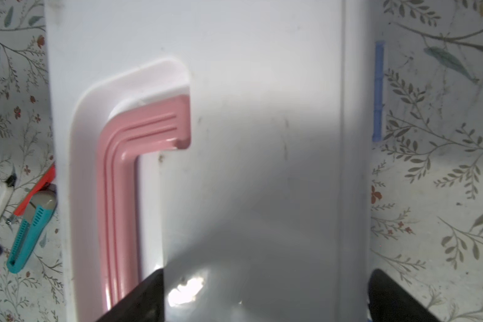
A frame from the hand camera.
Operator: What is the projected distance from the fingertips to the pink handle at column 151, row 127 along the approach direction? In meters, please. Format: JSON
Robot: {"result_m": 0.022}
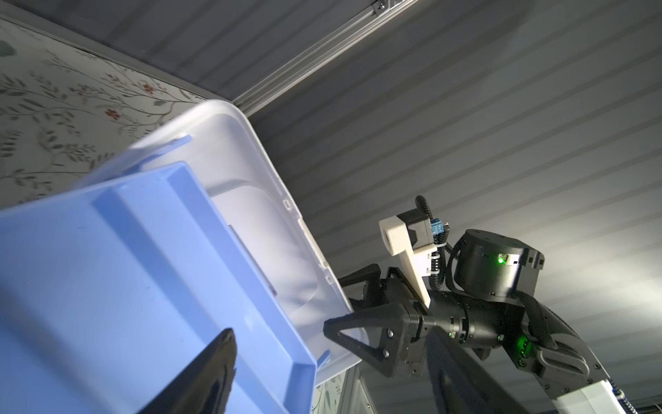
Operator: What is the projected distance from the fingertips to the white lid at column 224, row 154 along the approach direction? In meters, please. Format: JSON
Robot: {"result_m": 0.122}
